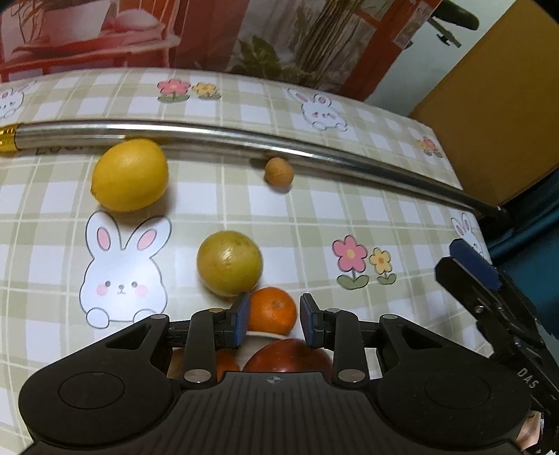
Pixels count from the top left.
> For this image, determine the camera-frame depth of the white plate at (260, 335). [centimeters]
13.7 cm
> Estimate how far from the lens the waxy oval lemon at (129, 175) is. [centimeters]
14.4 cm
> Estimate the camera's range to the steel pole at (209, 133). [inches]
7.9 in
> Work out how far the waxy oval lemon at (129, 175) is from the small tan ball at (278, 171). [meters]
0.122 m
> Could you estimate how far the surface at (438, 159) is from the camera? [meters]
0.394 m
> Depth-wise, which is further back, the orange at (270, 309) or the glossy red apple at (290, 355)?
the orange
